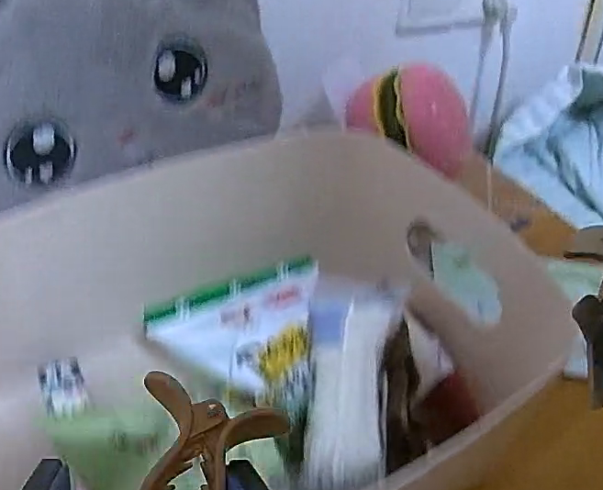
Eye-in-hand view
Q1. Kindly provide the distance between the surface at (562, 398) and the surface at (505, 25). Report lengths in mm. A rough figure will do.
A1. 448

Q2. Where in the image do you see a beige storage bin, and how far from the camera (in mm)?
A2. (471, 448), 272 mm

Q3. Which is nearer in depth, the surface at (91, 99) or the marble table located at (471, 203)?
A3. no marble table in this image

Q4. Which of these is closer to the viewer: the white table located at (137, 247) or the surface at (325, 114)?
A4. can't see any white table

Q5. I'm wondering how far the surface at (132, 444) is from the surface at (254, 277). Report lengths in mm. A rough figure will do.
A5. 145

